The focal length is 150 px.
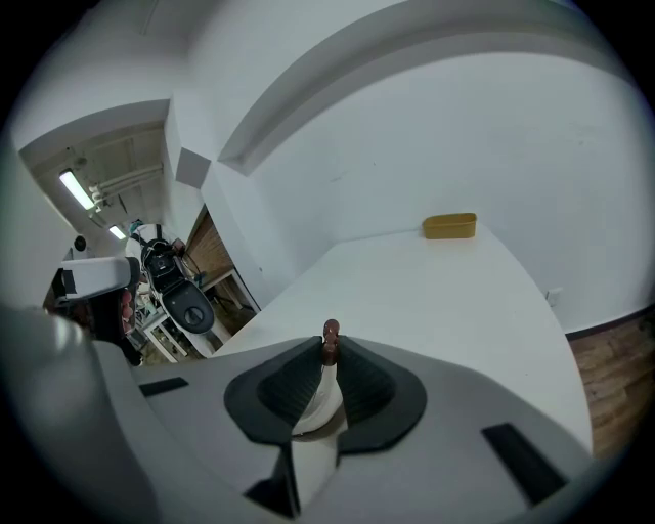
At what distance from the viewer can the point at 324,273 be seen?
0.503m

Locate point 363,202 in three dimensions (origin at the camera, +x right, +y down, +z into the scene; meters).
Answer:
(0.140, -0.239, 0.610)

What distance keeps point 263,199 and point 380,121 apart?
78.0 centimetres

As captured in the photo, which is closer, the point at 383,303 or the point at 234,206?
the point at 383,303

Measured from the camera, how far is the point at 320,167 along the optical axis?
2.057 feet

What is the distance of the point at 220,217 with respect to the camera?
3.097 feet

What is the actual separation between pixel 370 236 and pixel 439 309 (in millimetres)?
482

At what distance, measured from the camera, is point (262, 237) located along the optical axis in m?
0.972

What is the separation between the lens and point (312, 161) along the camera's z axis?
631 mm

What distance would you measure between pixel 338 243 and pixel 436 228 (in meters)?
0.460

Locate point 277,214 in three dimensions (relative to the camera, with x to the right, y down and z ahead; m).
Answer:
(-0.320, -0.281, 0.906)

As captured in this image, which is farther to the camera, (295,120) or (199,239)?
(199,239)

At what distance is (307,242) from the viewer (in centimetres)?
88.2

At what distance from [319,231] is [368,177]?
0.366 meters

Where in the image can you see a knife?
[320, 404]

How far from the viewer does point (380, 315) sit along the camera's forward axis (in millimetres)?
264

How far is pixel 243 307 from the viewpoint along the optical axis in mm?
2323

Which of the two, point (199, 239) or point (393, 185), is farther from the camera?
point (199, 239)
